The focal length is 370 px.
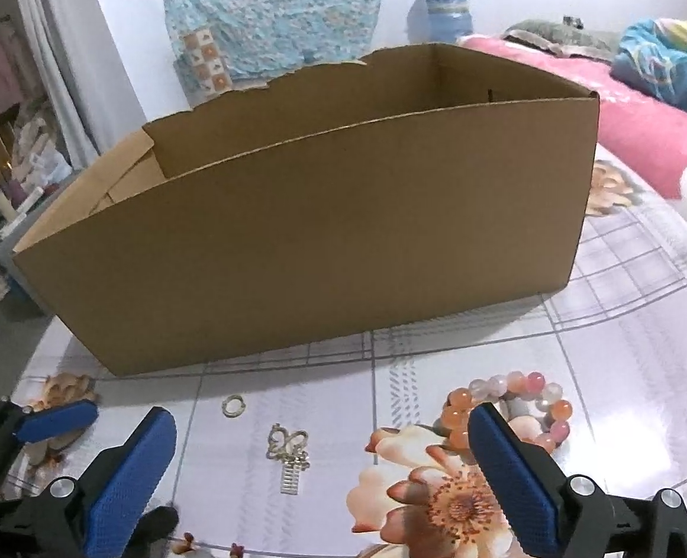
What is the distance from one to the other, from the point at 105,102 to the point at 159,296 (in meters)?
1.869

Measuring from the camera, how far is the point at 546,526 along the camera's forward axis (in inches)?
2.06

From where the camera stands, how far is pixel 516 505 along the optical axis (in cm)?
6.7

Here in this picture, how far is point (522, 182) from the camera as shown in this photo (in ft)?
0.450

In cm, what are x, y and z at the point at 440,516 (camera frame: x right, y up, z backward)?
(3.9, -9.1, -11.6)

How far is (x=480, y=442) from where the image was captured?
0.303 ft

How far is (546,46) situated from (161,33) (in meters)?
2.028

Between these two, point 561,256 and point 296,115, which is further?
point 296,115

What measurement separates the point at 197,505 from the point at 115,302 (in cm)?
11.0

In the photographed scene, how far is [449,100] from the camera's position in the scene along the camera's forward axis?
29.7 centimetres

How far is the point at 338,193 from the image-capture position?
0.442 ft

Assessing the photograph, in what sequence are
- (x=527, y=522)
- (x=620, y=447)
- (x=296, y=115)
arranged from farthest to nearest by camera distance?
(x=296, y=115) > (x=620, y=447) > (x=527, y=522)

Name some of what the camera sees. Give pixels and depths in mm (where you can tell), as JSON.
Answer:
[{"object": "table", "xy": [657, 396]}, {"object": "bead bracelet", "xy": [509, 405]}, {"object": "small ring", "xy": [232, 406]}, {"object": "cloth", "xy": [279, 11], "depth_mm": 1632}, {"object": "pendant", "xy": [289, 452], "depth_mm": 151}]

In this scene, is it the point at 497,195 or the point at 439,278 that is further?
the point at 439,278

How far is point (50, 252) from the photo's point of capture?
5.29 inches

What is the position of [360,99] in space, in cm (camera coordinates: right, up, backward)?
(1.7, 16.7, -30.9)

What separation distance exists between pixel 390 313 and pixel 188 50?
2128 mm

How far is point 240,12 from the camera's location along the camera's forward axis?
1.617m
